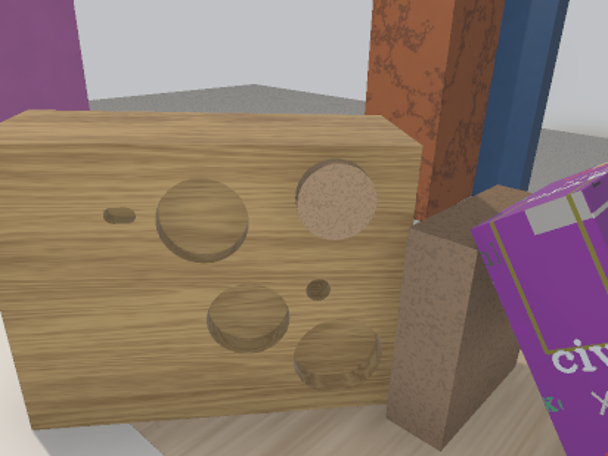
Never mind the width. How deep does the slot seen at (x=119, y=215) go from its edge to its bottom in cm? 0.8 cm.
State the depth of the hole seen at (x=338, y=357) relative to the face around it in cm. 1.4 cm.
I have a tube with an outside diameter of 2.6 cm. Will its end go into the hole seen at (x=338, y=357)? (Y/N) Y.
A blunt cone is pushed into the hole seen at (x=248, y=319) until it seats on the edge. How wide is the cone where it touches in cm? 4.0 cm.
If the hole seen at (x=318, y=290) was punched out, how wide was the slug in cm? 1.2 cm.
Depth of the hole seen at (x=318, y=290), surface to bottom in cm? 1.9 cm.
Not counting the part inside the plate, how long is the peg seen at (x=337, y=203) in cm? 0.8 cm.
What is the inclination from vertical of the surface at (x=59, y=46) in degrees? 0 degrees.
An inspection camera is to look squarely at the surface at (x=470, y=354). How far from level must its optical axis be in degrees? 0 degrees.
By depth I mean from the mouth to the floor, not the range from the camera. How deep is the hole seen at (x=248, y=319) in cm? 1.3 cm.
